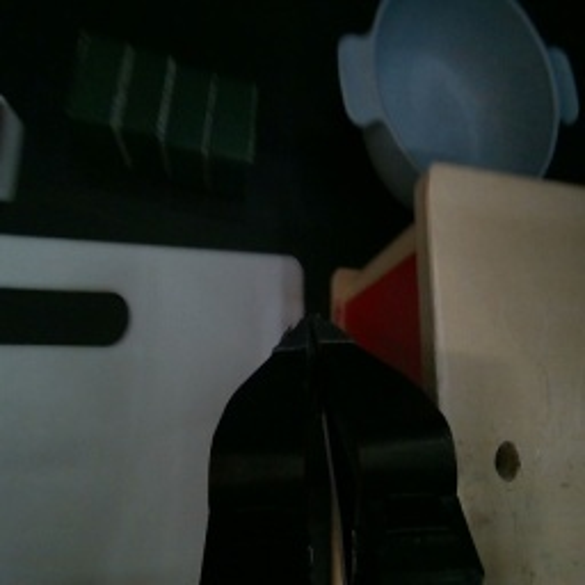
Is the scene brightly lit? No, it is dimly lit.
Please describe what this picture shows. The picture shows a dimly lit view past a black gripper toward a white board with a slot, a pale wooden object with a hole, a red surface, a light blue bowl with side handles, and a dark green striped object on a black background.
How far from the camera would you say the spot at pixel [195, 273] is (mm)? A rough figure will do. About 216 mm.
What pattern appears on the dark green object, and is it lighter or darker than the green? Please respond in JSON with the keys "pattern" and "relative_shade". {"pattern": "stripes", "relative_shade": "lighter"}
